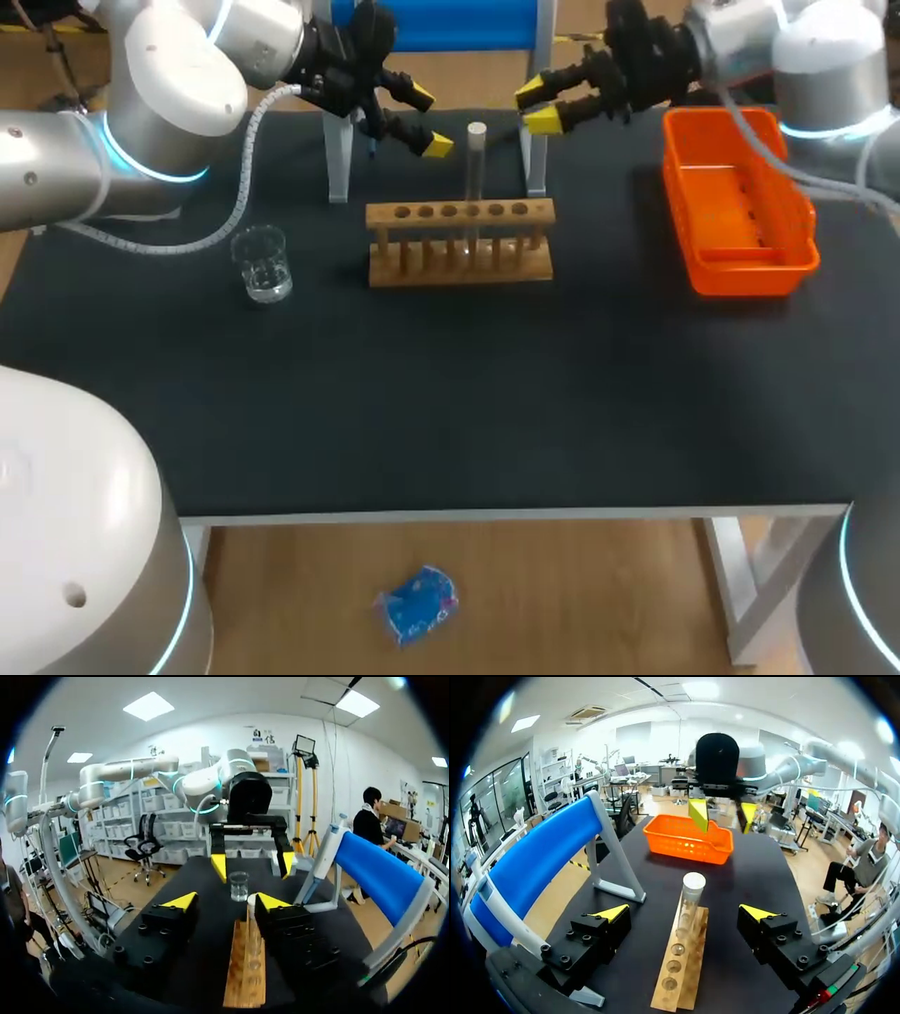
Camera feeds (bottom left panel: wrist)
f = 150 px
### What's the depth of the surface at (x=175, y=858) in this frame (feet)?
7.2

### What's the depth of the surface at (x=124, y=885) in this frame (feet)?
5.7

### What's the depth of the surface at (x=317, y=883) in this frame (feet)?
0.9

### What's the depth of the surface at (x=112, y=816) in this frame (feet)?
7.7

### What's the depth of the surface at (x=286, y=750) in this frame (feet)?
6.3

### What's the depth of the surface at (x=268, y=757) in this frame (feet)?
6.6

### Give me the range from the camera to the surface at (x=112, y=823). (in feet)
8.8

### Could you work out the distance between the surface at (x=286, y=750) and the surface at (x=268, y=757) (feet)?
1.1

